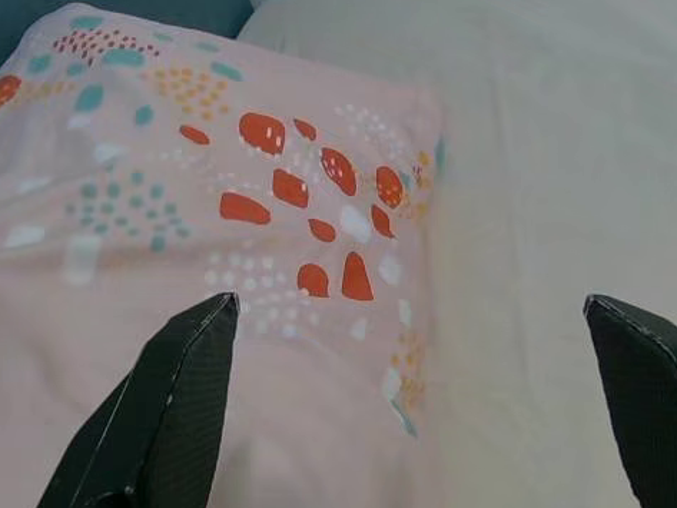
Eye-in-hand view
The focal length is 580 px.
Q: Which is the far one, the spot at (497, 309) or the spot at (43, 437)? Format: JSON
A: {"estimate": "spot at (497, 309)"}
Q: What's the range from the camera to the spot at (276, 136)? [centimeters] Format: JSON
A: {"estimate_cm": 39.8}
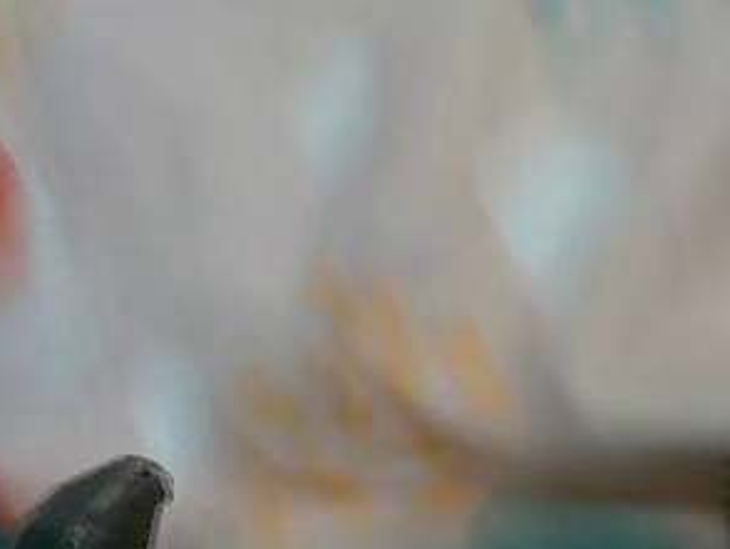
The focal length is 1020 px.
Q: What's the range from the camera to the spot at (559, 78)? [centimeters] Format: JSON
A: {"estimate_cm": 11.9}
